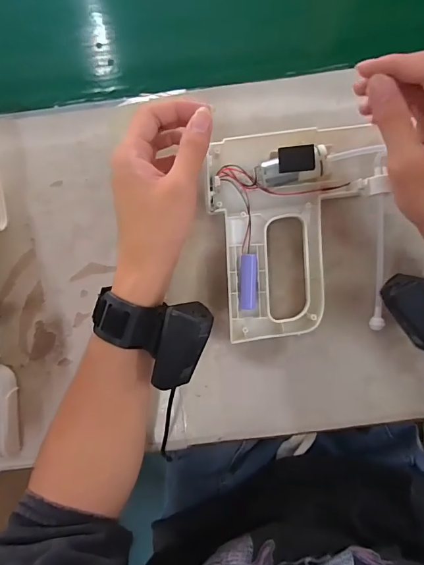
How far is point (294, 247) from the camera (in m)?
0.328
